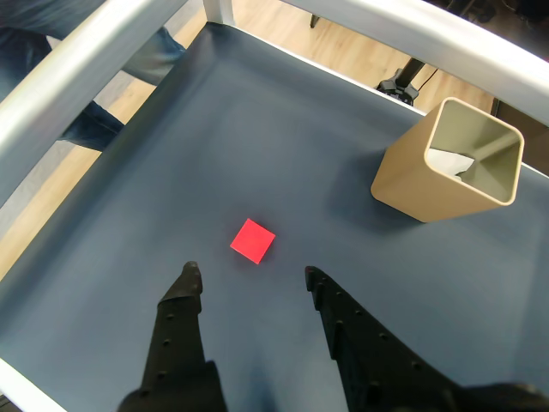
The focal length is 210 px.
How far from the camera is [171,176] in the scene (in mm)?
244

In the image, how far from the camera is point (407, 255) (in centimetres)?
23.9

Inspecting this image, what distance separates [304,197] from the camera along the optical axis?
247mm

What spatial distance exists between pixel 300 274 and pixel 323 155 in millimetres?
143

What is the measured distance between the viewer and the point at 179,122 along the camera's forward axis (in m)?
0.258

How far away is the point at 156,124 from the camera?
256 millimetres

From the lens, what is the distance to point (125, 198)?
0.773 feet

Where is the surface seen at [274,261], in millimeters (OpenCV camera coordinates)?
(7, 61, 231)

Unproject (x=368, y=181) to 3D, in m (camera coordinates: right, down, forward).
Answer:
(0.121, -0.029, 0.255)

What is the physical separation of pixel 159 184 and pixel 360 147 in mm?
245

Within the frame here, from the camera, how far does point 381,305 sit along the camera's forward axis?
0.226m

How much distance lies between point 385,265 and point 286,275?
4.37 inches

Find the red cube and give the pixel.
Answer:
(253, 241)

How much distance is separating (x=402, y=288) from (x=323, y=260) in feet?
0.298

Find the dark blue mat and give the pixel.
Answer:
(258, 146)

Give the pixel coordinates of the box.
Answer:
[446,164]

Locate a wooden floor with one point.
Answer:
(274,26)

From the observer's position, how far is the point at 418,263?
0.238 m
